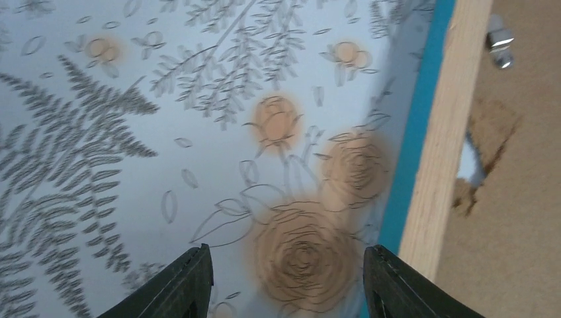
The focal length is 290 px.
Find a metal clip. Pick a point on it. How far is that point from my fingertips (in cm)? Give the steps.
Where the fingertips would meet: at (287, 261), depth ~ 9.5 cm
Metal clip: at (499, 34), depth ~ 12.7 cm
Ahead = object depth - fingertip depth = 12.7 - 9.5 = 3.2 cm
Right of the fingertips ~ 9.6 cm
Down from the fingertips ~ -9.0 cm
Straight-line distance = sqrt(ahead**2 + right**2 + down**2) = sqrt(3.2**2 + 9.6**2 + (-9.0)**2) = 13.5 cm
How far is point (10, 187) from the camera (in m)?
0.113
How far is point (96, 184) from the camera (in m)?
0.115
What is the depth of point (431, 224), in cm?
9.8
